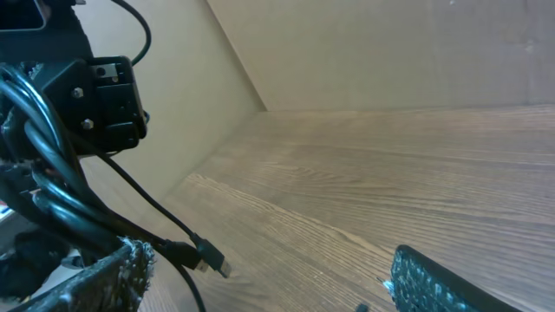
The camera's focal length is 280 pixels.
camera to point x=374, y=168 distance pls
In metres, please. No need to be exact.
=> 0.58 metres
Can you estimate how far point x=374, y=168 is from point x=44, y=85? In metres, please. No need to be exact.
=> 0.54 metres
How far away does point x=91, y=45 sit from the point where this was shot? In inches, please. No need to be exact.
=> 33 inches
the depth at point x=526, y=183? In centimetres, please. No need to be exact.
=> 40 centimetres
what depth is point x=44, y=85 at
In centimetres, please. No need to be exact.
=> 16 centimetres
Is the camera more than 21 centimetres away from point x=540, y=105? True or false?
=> True
